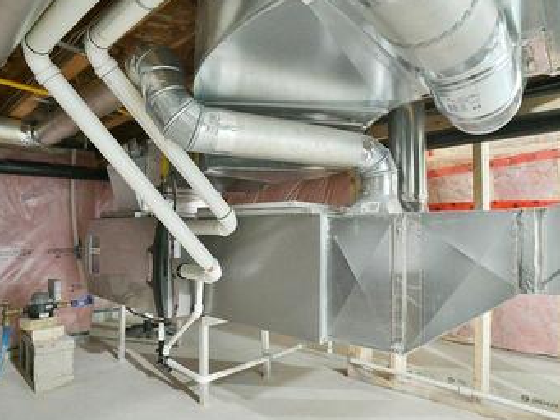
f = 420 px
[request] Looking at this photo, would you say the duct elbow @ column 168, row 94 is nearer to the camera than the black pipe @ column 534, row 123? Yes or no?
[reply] yes
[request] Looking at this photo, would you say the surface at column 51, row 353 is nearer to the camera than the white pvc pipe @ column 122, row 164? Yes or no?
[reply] no
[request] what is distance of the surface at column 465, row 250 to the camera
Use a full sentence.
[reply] From where the picture was taken, the surface at column 465, row 250 is about 1.33 m away.
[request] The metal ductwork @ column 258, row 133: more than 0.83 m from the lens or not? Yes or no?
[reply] yes
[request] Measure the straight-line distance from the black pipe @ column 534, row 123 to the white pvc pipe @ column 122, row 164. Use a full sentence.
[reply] A string stretched from the black pipe @ column 534, row 123 to the white pvc pipe @ column 122, row 164 would measure 1.79 m.
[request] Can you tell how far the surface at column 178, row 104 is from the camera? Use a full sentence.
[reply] The surface at column 178, row 104 is at a depth of 1.36 m.
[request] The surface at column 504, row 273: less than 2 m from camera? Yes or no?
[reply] yes
